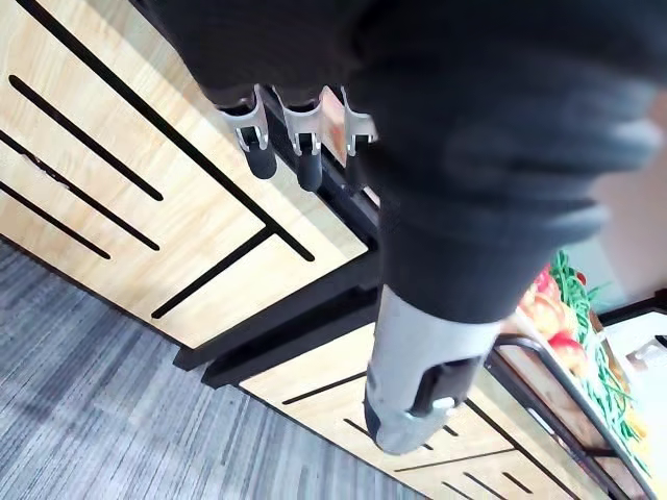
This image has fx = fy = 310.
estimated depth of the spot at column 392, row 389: 8.8 cm.
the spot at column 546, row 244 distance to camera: 5.9 cm.
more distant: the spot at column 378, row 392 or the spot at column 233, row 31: The spot at column 378, row 392.
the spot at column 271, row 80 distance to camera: 7.3 cm.
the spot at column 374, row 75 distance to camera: 5.4 cm.
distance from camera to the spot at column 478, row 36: 4.3 cm.
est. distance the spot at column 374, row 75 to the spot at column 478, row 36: 1.7 cm.
